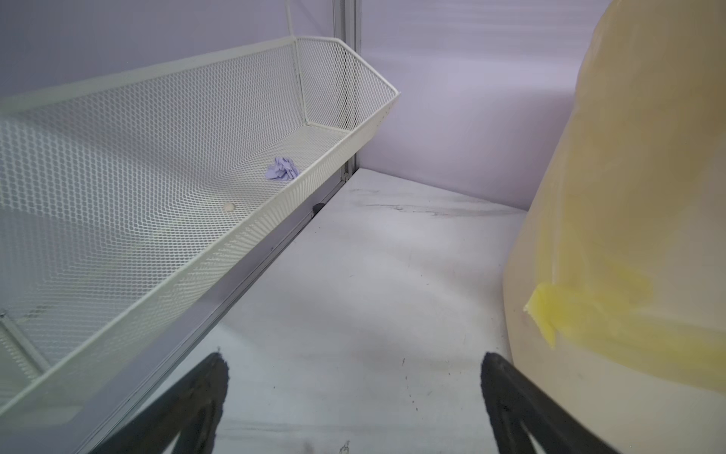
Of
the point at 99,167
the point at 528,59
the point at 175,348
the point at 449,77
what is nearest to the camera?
the point at 99,167

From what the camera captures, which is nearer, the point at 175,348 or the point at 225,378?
the point at 225,378

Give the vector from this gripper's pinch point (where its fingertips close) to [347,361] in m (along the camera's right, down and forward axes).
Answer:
(-0.008, 0.080, 0.165)

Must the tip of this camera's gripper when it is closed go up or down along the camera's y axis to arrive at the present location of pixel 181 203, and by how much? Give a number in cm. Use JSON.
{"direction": "up", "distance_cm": 6.7}

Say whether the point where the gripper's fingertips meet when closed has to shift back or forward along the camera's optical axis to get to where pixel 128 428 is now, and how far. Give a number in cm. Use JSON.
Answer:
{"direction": "back", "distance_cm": 3.1}

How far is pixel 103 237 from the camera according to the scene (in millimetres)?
182

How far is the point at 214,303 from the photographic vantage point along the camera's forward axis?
0.313 meters

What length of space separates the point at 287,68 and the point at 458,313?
324mm

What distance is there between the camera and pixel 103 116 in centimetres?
16.9

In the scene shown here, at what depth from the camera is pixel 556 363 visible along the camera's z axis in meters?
0.188

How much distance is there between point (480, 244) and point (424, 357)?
0.625ft

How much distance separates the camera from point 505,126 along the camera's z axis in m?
0.403

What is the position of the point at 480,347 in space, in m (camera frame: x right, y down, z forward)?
(0.129, 0.121, 0.267)

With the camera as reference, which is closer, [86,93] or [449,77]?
[86,93]

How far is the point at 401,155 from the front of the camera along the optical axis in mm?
513

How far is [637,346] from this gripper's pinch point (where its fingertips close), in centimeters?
14.6

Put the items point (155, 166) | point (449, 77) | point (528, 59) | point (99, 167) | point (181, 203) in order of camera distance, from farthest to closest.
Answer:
point (449, 77) > point (528, 59) > point (181, 203) > point (155, 166) > point (99, 167)

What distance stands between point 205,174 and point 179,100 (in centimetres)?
5.8

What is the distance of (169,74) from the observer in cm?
19.5

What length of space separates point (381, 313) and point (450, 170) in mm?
304

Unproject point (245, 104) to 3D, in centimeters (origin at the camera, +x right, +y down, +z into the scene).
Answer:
(-10.9, -11.0, 25.2)

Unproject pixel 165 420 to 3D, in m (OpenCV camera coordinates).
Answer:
(-0.047, 0.046, 0.064)

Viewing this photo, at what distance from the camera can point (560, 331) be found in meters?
0.163

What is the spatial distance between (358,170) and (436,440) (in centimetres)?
42.7

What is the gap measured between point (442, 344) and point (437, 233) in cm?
16.5

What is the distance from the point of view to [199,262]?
12.9 cm

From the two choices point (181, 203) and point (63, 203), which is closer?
point (63, 203)
